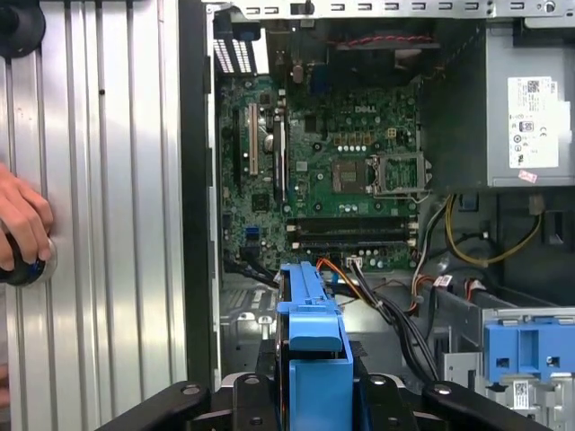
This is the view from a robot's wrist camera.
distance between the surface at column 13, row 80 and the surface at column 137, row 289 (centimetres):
31.8
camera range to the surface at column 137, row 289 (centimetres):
46.5
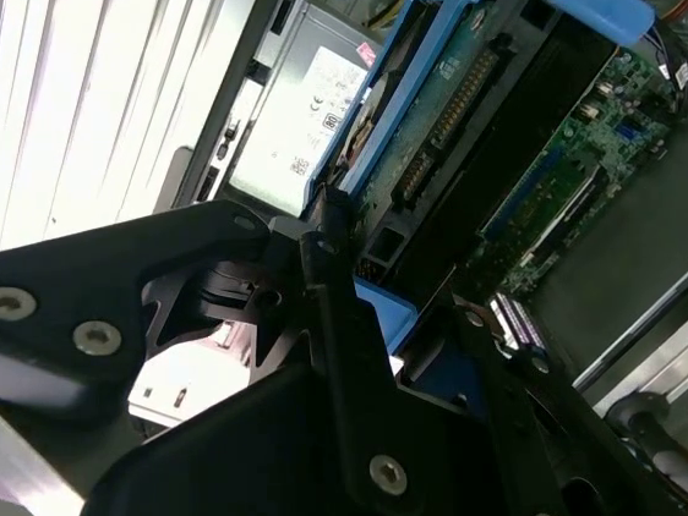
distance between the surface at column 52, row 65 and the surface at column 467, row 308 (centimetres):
45.0
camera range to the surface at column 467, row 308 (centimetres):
13.3
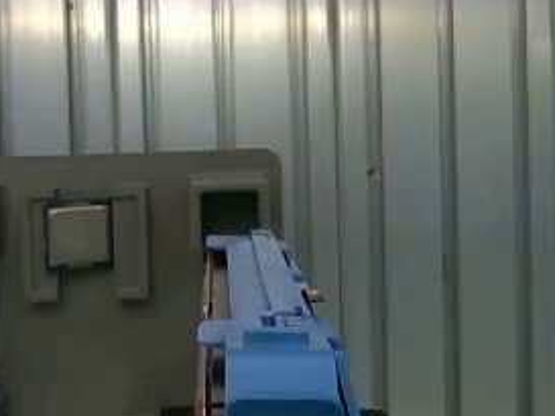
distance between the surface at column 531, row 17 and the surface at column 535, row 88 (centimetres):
3.9
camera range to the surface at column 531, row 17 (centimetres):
43.9
